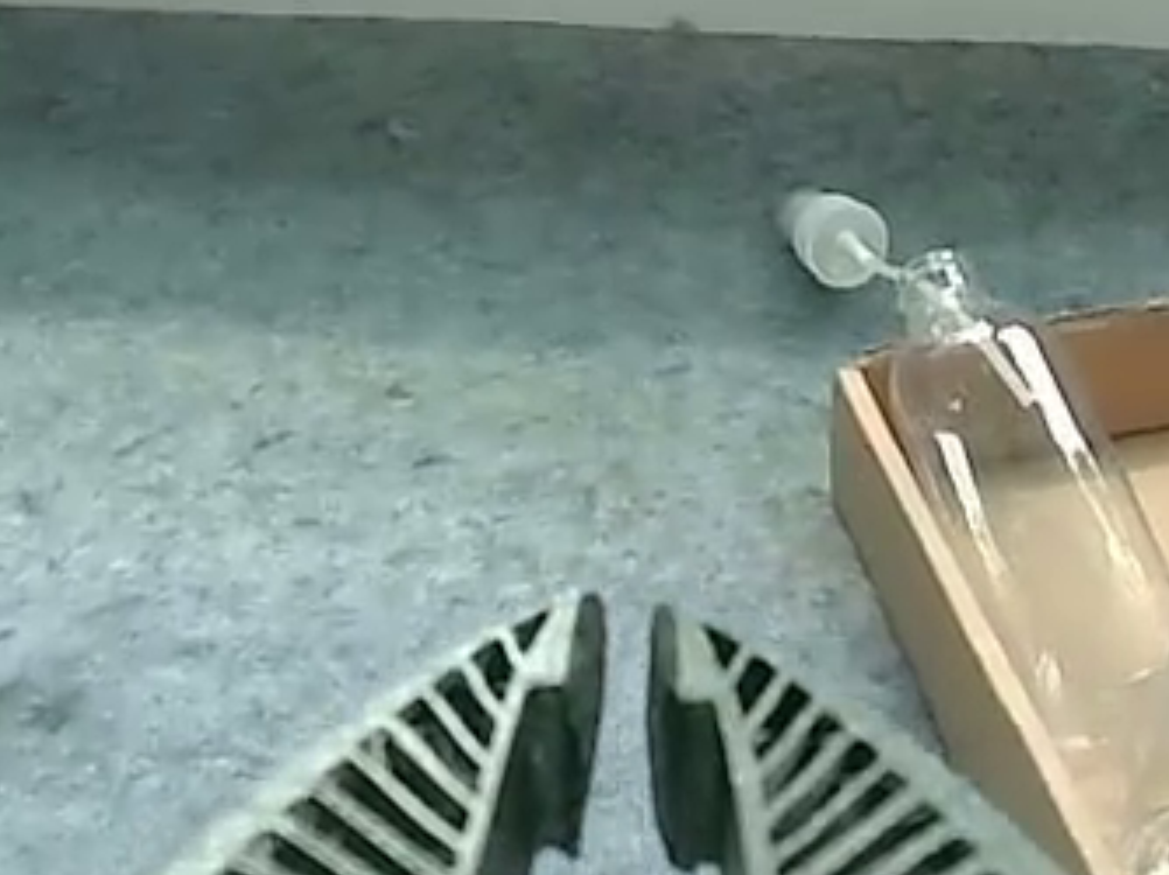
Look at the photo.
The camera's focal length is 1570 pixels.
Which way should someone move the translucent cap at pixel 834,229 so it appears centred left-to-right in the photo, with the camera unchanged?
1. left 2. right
1
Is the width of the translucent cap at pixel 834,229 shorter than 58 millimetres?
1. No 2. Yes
2
